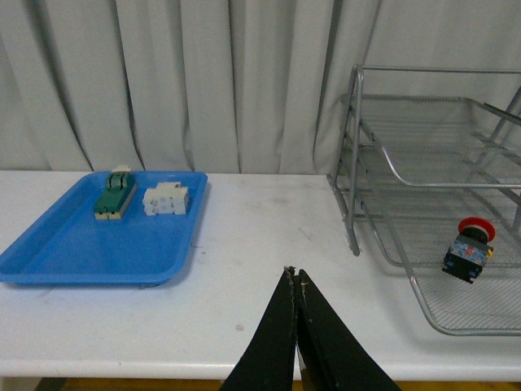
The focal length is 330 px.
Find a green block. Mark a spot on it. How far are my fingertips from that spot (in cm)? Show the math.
Where the fingertips would meet: pixel (288, 268), depth ≈ 10.2 cm
Green block: pixel (113, 196), depth ≈ 60.9 cm
Forward = object depth - fingertip depth = 60.9 - 10.2 = 50.7 cm
Right of the fingertips ≈ -28.5 cm
Down from the fingertips ≈ -2.8 cm
Distance = sqrt(forward^2 + right^2 + down^2) = sqrt(50.7^2 + (-28.5)^2 + (-2.8)^2) = 58.2 cm
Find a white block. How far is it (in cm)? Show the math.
Position in the image: (166, 199)
Opposite edges: (143, 199), (188, 197)
Apparent size = sqrt((188 - 143)^2 + (199 - 197)^2) = 45 px
Real size ≈ 8.1 cm
Distance = focal length * real size / apparent size = 330 * 8.1 / 45 = 59.4 cm
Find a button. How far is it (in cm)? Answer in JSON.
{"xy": [469, 250], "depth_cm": 34.2}
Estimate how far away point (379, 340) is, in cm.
38.0
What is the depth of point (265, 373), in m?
0.061
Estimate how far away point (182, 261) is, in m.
0.453
